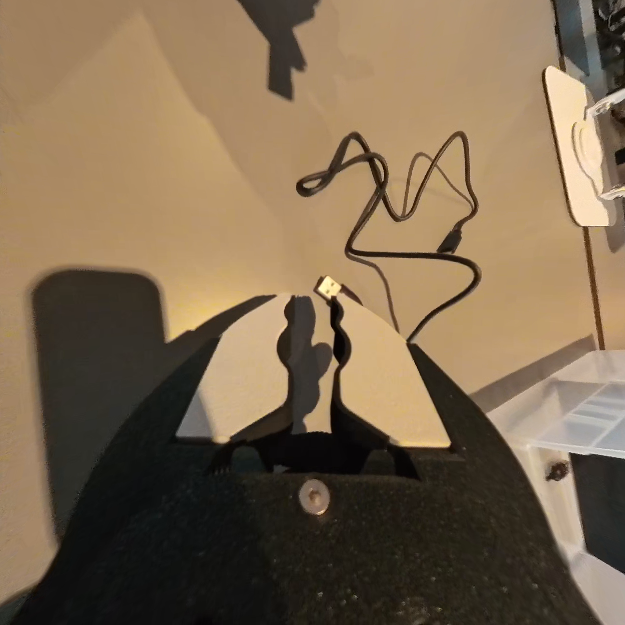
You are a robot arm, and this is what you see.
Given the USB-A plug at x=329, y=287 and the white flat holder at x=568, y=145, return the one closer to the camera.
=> The USB-A plug
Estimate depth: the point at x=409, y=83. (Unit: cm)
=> 23.5 cm
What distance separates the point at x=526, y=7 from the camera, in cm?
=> 35.8 cm
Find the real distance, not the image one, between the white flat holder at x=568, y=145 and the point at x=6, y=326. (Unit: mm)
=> 599 mm
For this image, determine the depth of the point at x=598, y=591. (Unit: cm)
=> 25.5 cm
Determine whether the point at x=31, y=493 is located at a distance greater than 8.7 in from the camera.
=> No
